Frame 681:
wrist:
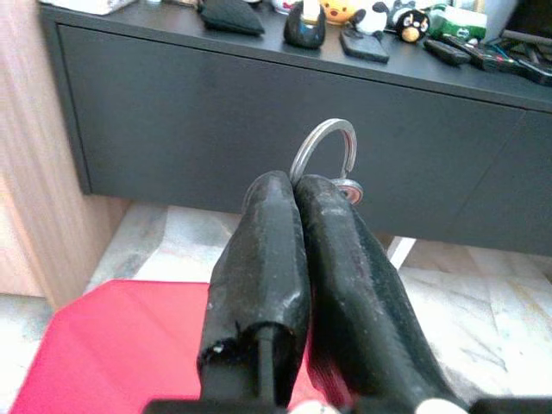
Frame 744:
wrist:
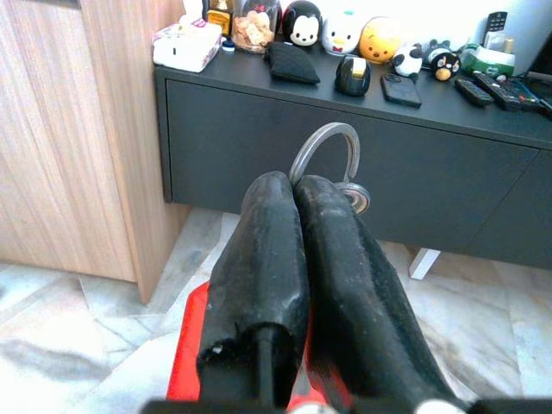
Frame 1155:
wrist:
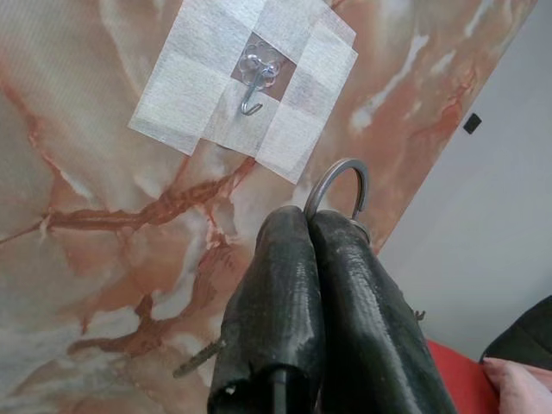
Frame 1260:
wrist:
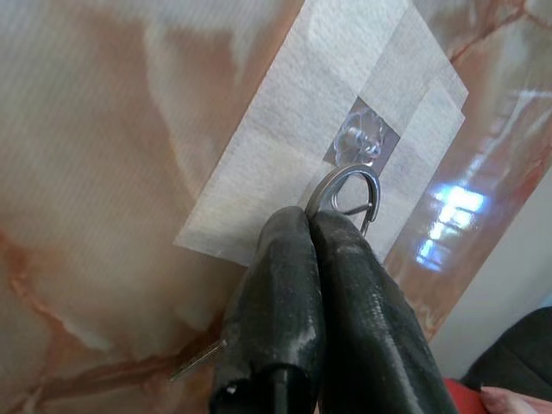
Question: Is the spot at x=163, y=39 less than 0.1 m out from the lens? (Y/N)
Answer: Y

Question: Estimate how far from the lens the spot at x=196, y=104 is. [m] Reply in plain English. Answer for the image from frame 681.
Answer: From the lens, the spot at x=196, y=104 is about 0.518 m away.

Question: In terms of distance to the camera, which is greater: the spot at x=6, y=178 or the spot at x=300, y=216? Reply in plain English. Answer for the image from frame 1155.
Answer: Of the spot at x=6, y=178 and the spot at x=300, y=216, the more remote from the camera is the spot at x=6, y=178.

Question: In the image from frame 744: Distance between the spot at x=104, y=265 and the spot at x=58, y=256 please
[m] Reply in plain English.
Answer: As the crow flies, the spot at x=104, y=265 to the spot at x=58, y=256 is 0.100 m.

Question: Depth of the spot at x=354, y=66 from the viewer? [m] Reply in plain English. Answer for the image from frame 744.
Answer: Looking through the camera, the spot at x=354, y=66 is about 0.616 m away.

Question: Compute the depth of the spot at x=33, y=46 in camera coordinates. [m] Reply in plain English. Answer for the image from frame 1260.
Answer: Measured from the camera, the spot at x=33, y=46 is 0.068 m away.

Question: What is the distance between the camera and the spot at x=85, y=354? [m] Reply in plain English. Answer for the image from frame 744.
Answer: Relative to the camera, the spot at x=85, y=354 sits at a depth of 0.703 m.

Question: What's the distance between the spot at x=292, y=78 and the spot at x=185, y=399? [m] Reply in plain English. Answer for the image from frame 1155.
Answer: Measured point to point, the spot at x=292, y=78 and the spot at x=185, y=399 are 0.250 m apart.

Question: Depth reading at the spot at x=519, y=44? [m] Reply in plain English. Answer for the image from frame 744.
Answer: From the lens, the spot at x=519, y=44 is about 0.864 m away.

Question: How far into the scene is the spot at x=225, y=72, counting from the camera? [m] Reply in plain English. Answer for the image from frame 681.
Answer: The distance from the camera to the spot at x=225, y=72 is 0.491 m.

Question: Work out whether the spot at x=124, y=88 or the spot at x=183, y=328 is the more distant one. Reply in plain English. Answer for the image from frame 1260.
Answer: Comparing the spot at x=183, y=328 and the spot at x=124, y=88, the more distant object is the spot at x=183, y=328.

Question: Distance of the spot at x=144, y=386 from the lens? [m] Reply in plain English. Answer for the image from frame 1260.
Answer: Judging by eye, the spot at x=144, y=386 is 0.122 m from the camera.

